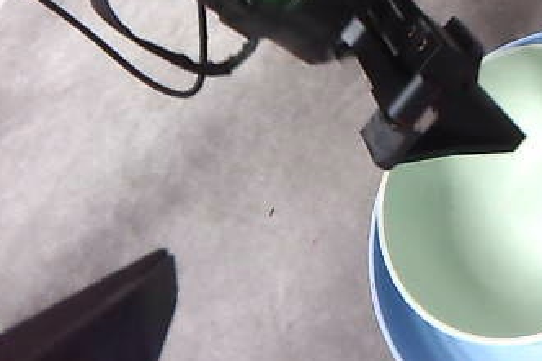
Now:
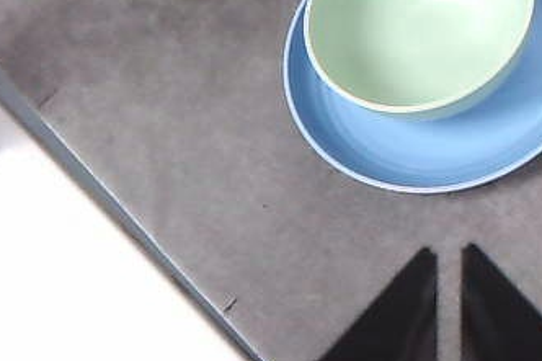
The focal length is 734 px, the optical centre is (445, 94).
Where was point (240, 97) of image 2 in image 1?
[195, 270]
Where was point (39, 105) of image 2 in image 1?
hidden
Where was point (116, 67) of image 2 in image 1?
[83, 278]
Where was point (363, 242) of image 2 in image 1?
out of view
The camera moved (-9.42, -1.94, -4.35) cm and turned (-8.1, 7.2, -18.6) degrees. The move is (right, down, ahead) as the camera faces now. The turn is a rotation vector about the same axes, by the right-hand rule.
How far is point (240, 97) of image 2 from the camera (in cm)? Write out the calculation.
In image 1: (195, 270)
Lens distortion: small
Corrected for the turn = (195, 270) rotated by (8.1, -7.2, 18.6) degrees = (64, 65)
Shift in x = 64 - 240 = -176 px
Pixels from centre = 64 - 445 = -381 px
Depth = (focal length * move right - pixels from centre * move ahead) / shift = (734 * (-9.42) - (-381) * (-4.35)) / (-176) = (-6914.28 - 1657.35) / (-176) = -8571.63 / (-176) = 48.7 cm
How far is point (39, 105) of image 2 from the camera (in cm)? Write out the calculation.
In image 1: hidden, so can't triangulate
Estimated depth: about 52.6 cm
